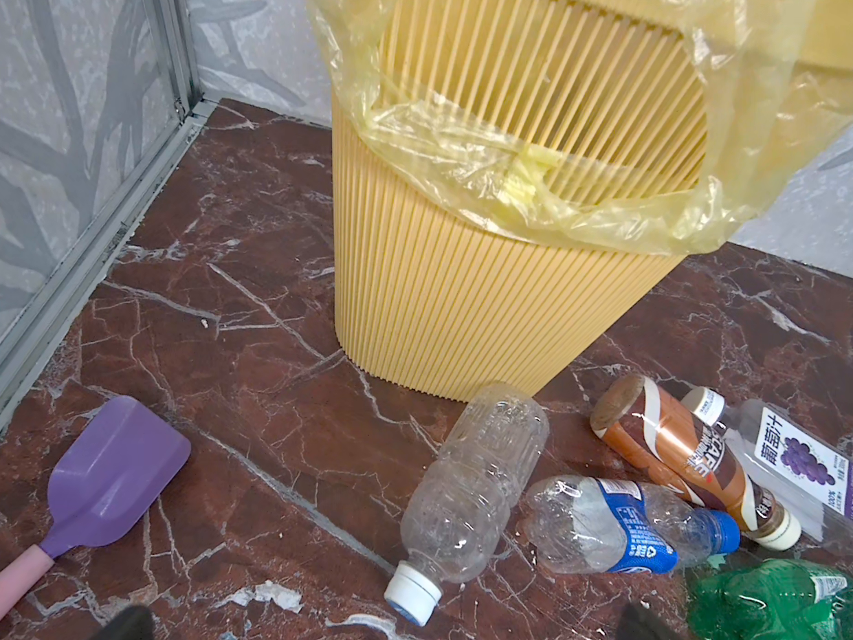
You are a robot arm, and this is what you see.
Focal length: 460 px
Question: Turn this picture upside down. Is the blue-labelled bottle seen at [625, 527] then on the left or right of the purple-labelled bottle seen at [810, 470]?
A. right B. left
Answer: A.

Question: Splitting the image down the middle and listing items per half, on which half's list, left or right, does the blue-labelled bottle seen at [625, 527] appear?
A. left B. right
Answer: B.

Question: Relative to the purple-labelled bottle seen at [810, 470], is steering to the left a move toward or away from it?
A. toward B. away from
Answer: B.

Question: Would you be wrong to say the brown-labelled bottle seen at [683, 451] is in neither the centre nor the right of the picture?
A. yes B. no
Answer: A.

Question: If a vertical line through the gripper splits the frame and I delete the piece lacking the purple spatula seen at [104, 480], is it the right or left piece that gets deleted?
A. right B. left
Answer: A.

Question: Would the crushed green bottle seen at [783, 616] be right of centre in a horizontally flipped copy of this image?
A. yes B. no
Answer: B.

